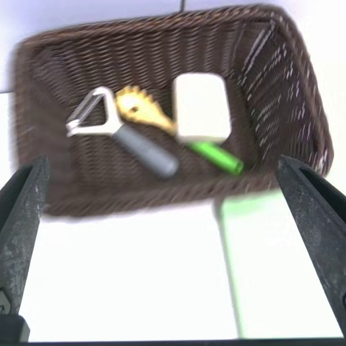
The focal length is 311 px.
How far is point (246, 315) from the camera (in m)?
0.340
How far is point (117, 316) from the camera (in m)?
0.351
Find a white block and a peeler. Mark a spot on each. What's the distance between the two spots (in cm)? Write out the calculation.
White block: pixel (201, 107), depth ≈ 36.5 cm
Peeler: pixel (118, 131), depth ≈ 38.6 cm
Difference across the image ≈ 10.2 cm
Depth difference = 38.6 - 36.5 = 2.1 cm
Straight-line distance = sqrt(difference across the image^2 + depth difference^2) = sqrt(10.2^2 + 2.1^2) = 10.4 cm
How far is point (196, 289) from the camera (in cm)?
35.4
